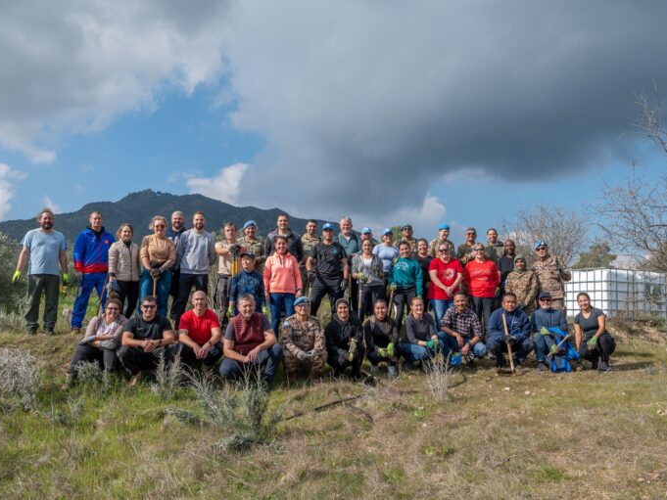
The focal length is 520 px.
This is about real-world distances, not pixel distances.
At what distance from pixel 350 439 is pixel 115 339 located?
3.49m

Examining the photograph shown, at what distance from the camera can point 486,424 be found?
5.29 m

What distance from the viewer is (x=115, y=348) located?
6.70 m

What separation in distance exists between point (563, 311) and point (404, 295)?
2.89 meters

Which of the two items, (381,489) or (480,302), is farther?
(480,302)

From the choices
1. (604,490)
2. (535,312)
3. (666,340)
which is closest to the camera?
(604,490)

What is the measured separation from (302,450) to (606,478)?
2443 millimetres

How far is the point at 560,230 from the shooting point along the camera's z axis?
24622mm

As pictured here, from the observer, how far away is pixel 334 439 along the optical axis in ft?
16.6

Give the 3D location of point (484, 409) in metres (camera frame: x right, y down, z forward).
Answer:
(1.71, 1.81, 5.92)

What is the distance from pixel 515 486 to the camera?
3867 millimetres

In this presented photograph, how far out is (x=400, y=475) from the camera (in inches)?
166

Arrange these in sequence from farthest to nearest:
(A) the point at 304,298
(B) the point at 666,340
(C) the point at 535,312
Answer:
1. (B) the point at 666,340
2. (C) the point at 535,312
3. (A) the point at 304,298

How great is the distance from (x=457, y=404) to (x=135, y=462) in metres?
3.64

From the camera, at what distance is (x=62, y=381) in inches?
267

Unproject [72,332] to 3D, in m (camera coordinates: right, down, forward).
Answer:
(-4.04, 1.28, 7.94)

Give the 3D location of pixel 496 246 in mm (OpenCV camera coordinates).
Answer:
(3071, -72, 9873)

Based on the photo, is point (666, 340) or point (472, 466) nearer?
point (472, 466)

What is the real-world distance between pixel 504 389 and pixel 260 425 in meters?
3.61

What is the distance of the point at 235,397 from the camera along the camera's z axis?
232 inches

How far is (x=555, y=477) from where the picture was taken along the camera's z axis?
160 inches

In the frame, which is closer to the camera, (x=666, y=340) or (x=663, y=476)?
(x=663, y=476)

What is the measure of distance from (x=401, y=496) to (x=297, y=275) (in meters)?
4.55
